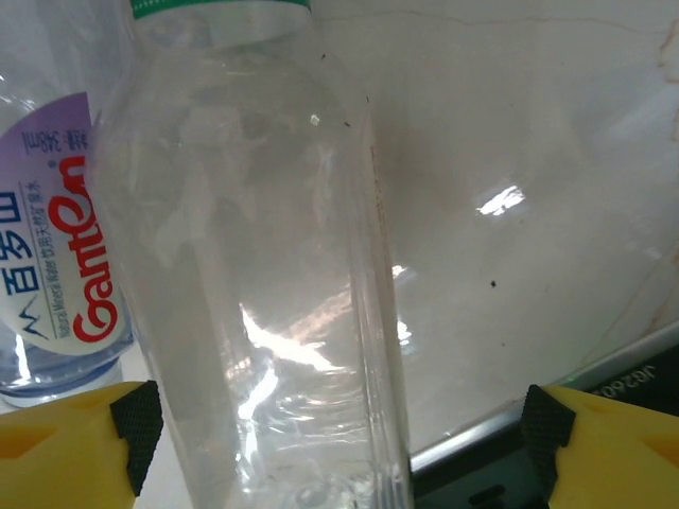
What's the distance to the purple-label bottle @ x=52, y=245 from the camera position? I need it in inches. 3.9 in
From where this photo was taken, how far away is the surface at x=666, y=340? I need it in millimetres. 148 mm
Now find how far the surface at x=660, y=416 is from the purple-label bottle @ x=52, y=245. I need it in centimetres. 13.4 cm
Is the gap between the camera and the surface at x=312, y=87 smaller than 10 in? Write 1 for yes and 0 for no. 1
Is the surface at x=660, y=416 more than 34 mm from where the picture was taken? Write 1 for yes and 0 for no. 1
